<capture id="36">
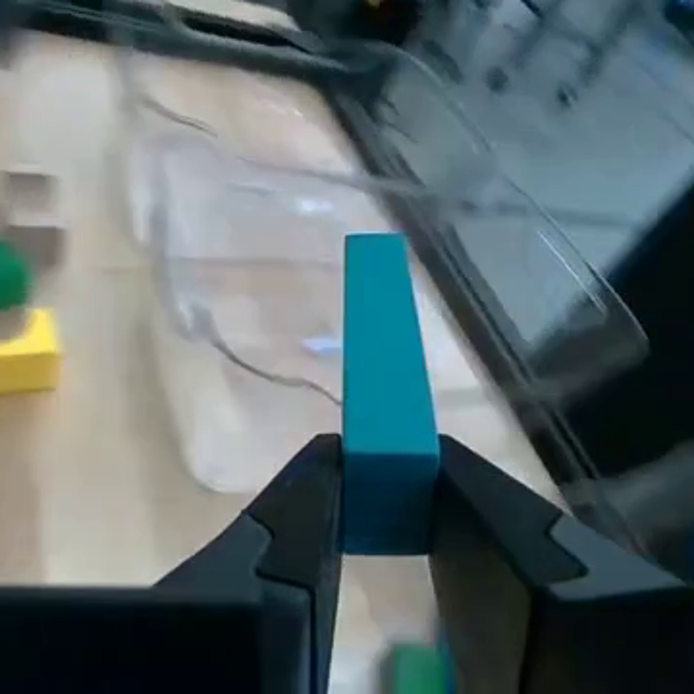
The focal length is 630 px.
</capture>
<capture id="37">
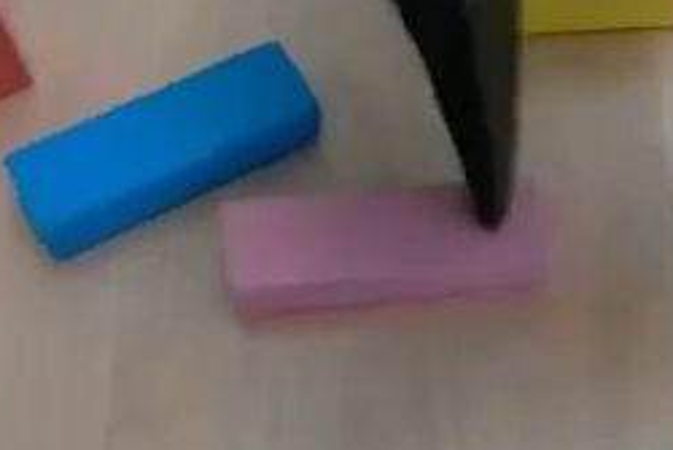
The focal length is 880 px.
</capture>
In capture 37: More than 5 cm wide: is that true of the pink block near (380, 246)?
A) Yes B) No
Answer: B) No
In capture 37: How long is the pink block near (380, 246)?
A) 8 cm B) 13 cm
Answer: A) 8 cm
